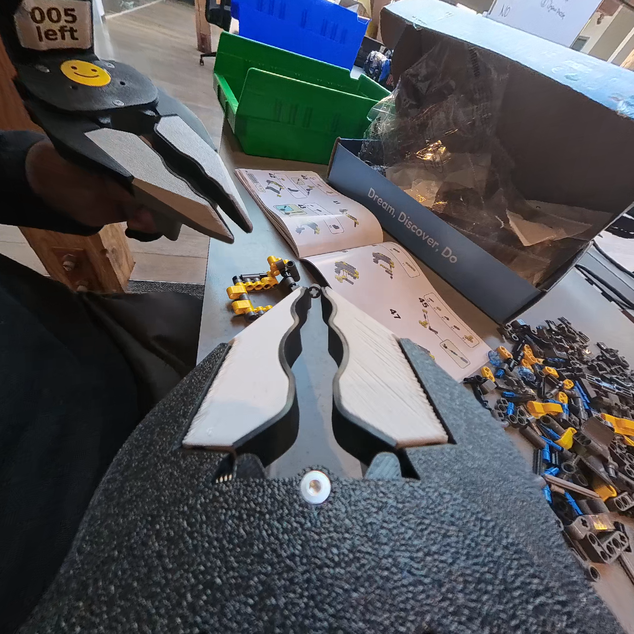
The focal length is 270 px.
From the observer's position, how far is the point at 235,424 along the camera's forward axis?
2.66 inches

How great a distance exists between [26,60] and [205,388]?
25.1cm

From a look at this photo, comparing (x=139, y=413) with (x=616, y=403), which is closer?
(x=139, y=413)

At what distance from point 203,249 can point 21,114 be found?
2.288 ft

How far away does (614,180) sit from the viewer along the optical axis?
0.28 meters

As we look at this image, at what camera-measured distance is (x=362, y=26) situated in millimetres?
587

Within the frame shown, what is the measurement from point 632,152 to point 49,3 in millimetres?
451

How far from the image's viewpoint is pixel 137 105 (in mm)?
179

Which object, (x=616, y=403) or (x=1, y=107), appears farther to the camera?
(x=1, y=107)

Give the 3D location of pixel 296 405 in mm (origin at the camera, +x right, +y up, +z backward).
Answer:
(-6, -27, -82)

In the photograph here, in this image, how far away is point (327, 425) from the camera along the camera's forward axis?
0.585 feet

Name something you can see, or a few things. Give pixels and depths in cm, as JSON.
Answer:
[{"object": "blue bin", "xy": [301, 27], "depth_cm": 57.9}, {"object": "grey table", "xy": [218, 261], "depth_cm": 24.9}]

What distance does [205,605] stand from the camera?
0.04 meters

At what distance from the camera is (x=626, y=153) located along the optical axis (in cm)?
24.9

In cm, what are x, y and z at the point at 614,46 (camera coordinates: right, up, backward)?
(455.9, 414.4, -407.8)

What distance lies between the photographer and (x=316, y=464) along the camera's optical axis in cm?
16.1

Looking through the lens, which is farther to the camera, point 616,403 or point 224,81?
point 224,81

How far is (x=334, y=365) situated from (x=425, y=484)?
0.16 m
